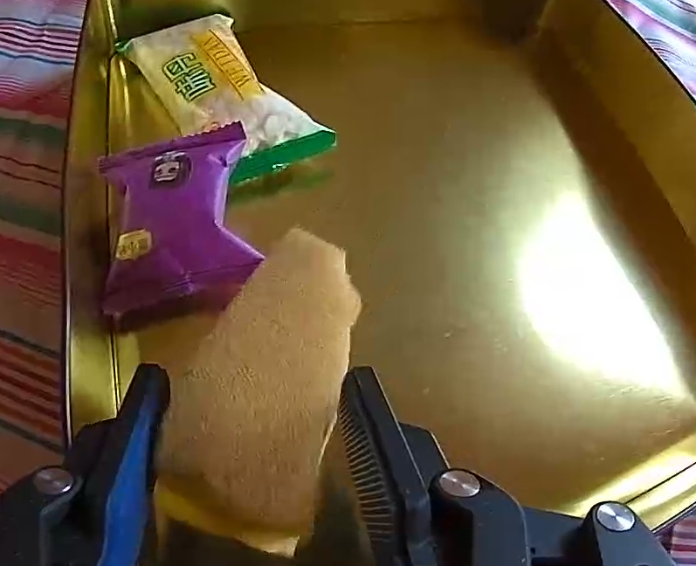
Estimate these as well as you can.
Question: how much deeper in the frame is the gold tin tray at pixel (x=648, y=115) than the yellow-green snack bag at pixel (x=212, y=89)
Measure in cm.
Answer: ~4.7 cm

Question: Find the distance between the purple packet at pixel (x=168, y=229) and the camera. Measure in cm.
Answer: ~16.1 cm

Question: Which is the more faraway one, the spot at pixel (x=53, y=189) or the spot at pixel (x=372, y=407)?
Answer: the spot at pixel (x=53, y=189)

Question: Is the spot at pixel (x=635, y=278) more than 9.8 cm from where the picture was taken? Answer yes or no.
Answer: yes

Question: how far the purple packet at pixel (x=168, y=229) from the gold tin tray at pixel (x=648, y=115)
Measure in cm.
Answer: ~24.9 cm

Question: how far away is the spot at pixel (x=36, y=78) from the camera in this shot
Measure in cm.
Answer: ~22.8 cm

